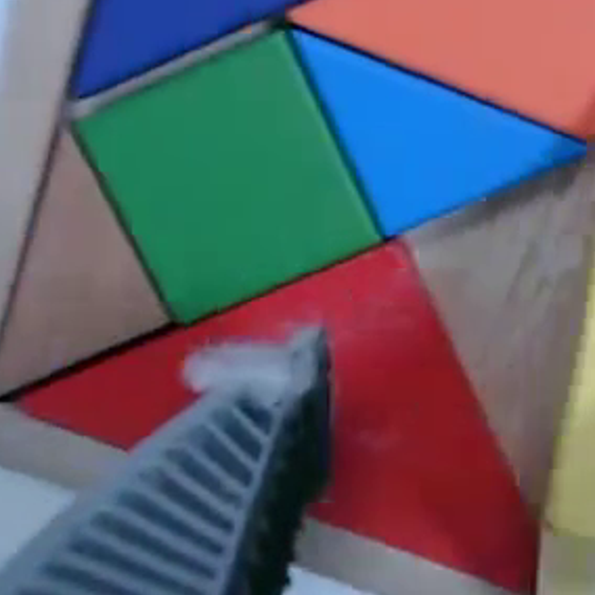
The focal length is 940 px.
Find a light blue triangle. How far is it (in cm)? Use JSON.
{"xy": [417, 139], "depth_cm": 14.5}
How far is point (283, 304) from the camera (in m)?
0.153
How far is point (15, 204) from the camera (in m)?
0.153
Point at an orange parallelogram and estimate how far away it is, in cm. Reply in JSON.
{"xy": [533, 13], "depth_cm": 14.2}
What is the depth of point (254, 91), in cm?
14.5
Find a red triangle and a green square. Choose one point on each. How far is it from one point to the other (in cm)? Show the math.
Red triangle: at (386, 422), depth ≈ 15.9 cm
Green square: at (229, 170), depth ≈ 14.9 cm
Difference in the image plane ≈ 4.9 cm
Depth difference = 15.9 - 14.9 = 1.0 cm
Total distance = √(difference in the image plane² + depth difference²) = √(4.9² + 1.0²) = 5.0 cm
